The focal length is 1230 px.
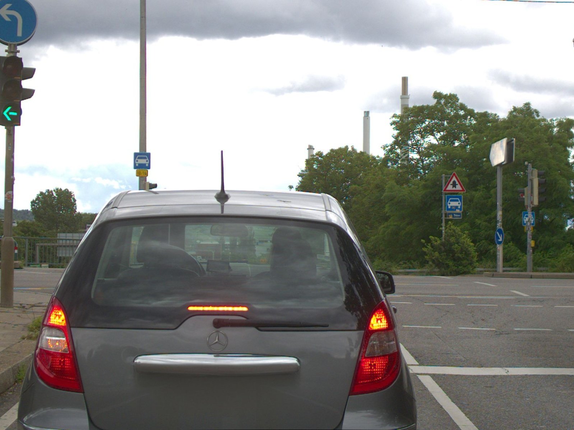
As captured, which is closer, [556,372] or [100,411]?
[100,411]

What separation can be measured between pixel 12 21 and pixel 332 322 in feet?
36.5

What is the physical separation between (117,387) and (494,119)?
57.1m

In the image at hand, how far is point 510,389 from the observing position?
33.9 feet

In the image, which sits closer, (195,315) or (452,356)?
(195,315)

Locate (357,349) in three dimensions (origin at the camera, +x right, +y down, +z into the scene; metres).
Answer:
(0.30, 0.56, 5.12)

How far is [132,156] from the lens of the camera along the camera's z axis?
143ft

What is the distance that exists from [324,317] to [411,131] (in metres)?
68.7

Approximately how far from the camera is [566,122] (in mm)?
60805

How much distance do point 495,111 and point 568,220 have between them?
10236 millimetres

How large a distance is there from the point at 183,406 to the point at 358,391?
732mm

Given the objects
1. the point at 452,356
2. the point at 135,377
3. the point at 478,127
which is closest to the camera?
the point at 135,377

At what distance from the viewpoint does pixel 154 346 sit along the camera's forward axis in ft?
16.6

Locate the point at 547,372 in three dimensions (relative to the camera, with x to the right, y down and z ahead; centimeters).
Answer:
(244, 146, 1150)

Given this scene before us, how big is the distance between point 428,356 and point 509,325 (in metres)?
4.04

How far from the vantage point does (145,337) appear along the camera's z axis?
203 inches

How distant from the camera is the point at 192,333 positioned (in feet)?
16.7

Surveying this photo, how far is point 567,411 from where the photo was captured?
9.25 metres

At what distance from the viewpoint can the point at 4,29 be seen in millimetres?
15251

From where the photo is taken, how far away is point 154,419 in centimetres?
507

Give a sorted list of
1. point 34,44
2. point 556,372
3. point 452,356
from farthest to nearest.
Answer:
point 34,44 → point 452,356 → point 556,372

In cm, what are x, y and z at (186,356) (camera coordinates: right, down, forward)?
(-42, 59, 516)

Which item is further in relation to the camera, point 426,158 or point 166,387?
point 426,158
